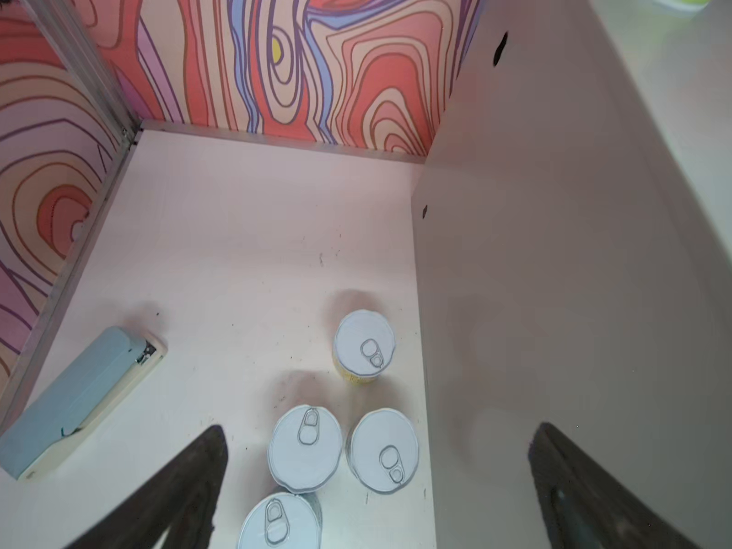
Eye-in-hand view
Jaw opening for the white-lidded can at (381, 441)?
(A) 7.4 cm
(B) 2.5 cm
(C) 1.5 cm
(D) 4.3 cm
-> (A) 7.4 cm
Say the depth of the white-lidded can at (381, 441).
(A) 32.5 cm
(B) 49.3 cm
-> (A) 32.5 cm
